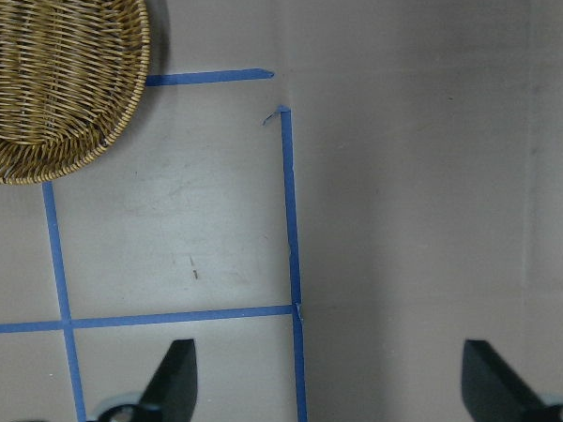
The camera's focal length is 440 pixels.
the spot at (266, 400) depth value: 48.0 centimeters
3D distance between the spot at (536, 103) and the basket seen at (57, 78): 45.4 centimeters
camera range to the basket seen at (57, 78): 40.9 centimeters
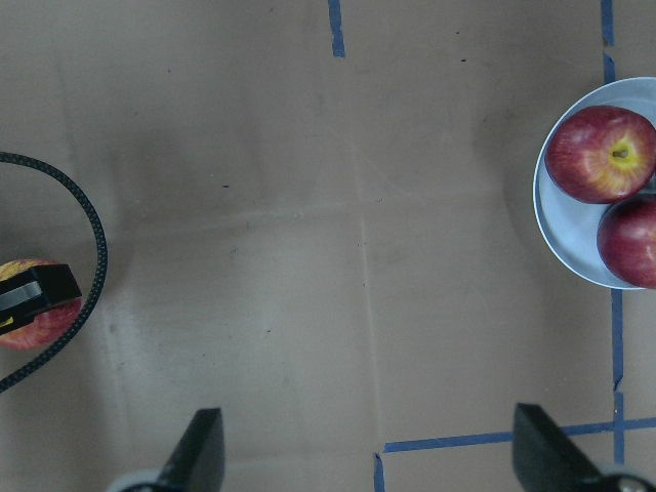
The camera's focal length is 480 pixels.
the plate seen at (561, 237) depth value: 43.1 centimeters
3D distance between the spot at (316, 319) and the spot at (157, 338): 15.4 centimeters
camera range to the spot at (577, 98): 42.2 centimeters
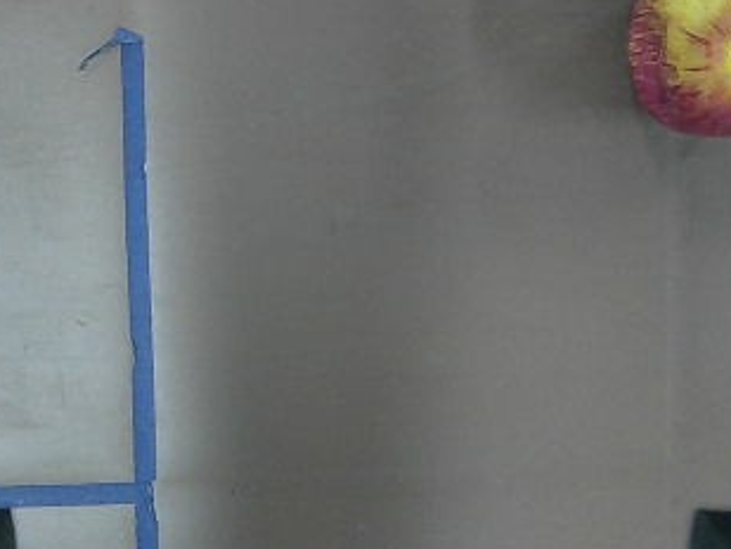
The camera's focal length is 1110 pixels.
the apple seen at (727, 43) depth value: 43.2 centimeters
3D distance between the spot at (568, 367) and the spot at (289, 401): 12.7 centimeters
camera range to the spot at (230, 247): 48.7 centimeters
